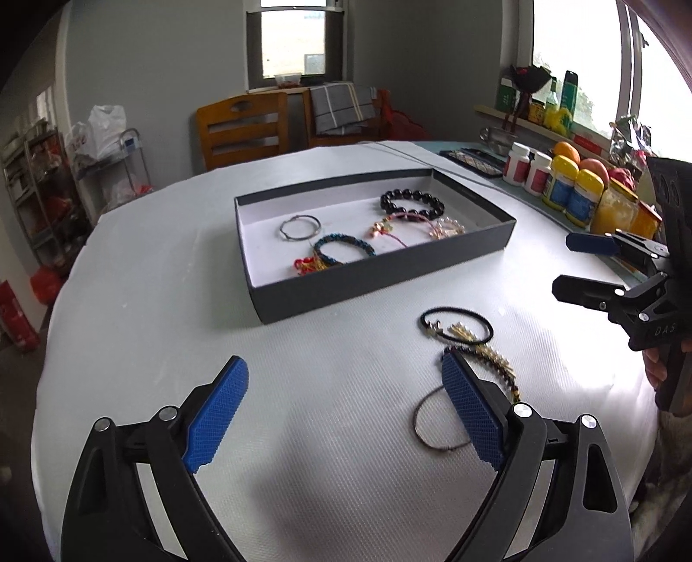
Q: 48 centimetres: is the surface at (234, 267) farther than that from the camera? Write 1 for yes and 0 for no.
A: 0
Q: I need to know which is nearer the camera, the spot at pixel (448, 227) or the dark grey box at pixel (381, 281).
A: the dark grey box
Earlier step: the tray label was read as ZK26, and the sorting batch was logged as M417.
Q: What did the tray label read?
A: It read ZK26.
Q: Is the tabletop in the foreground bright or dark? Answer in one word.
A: Bright
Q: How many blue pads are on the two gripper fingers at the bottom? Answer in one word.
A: Two
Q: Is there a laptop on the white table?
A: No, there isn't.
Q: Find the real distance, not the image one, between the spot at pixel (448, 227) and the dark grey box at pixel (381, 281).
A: 14.5 centimetres
